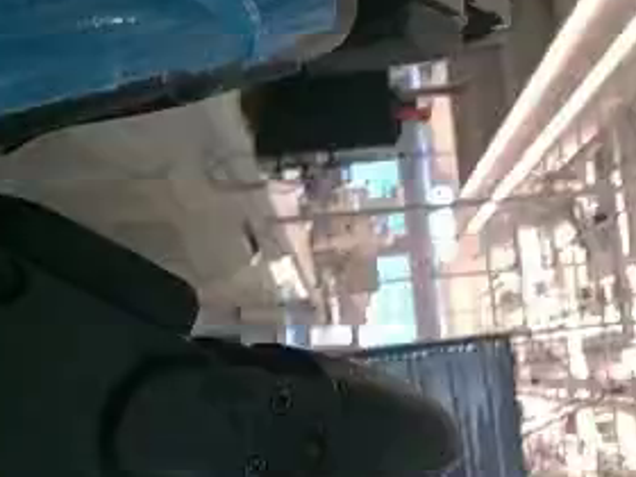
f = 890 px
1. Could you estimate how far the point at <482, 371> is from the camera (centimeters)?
139.5
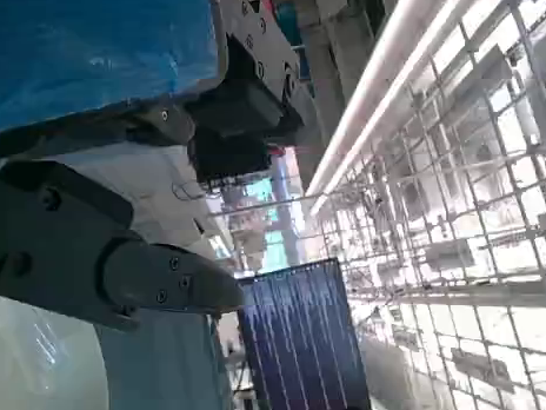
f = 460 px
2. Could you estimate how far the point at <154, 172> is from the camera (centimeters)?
235.9
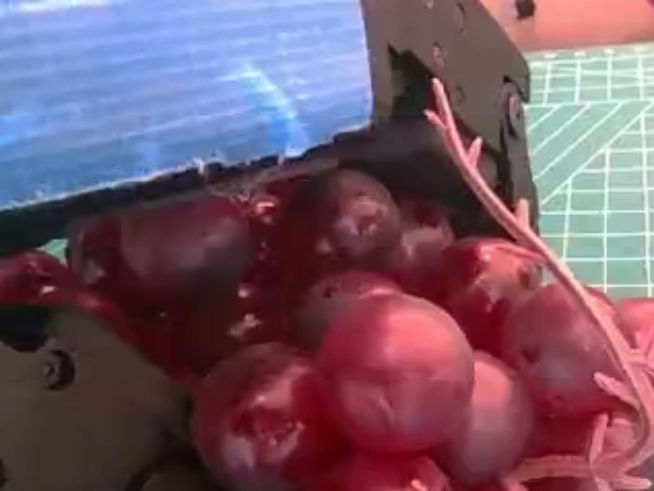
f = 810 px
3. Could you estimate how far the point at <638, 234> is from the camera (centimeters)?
20.1
